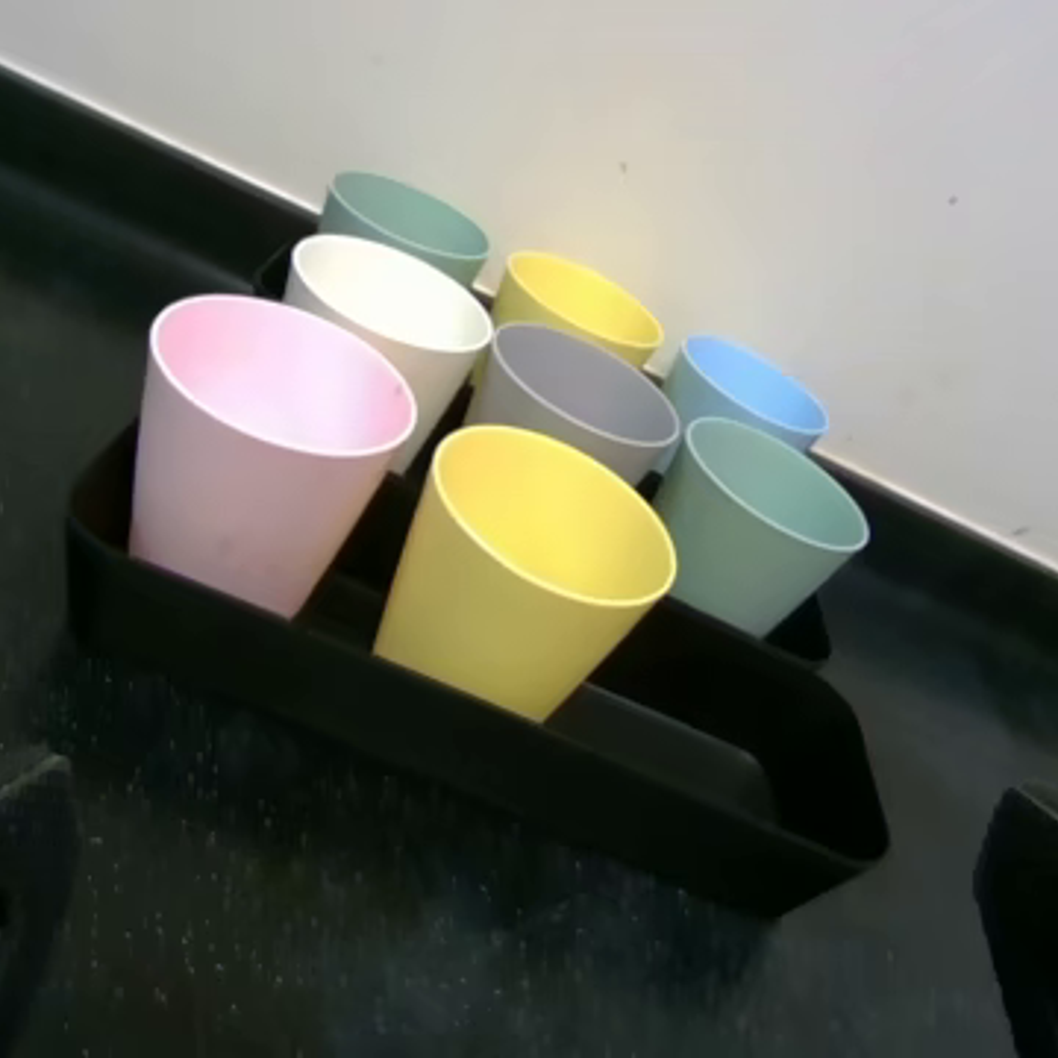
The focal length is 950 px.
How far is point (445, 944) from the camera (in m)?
0.26
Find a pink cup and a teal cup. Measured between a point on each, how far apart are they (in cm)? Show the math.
Pink cup: at (274, 401), depth: about 33.1 cm
Teal cup: at (771, 559), depth: about 36.6 cm
Offset in the image plane: about 19.2 cm
Depth offset = 36.6 - 33.1 = 3.5 cm
Distance = sqrt(offset in the image plane^2 + depth offset^2) = sqrt(19.2^2 + 3.5^2) = 19.5 cm
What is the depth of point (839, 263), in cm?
54.5
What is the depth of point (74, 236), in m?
0.49
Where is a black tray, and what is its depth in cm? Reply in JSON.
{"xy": [730, 715], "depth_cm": 37.2}
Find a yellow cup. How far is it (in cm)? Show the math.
Pixel: (515, 627)
Edges: (413, 525), (638, 618)
Apparent span = sqrt((638 - 413)^2 + (618 - 525)^2) = 243 px
Actual span: about 7.1 cm
Distance from the camera = focal length * actual span / apparent span = 950 * 7.1 / 243 = 27.8 cm
